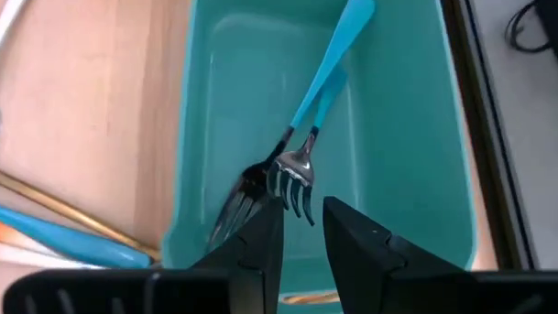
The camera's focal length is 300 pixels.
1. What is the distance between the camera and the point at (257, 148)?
20.3 cm
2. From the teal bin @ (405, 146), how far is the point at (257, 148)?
9.8 cm
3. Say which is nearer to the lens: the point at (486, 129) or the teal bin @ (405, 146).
The teal bin @ (405, 146)
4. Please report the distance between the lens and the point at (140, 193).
17.8 cm
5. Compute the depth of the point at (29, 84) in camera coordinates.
17.3 cm
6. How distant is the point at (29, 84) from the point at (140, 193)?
9.0 cm
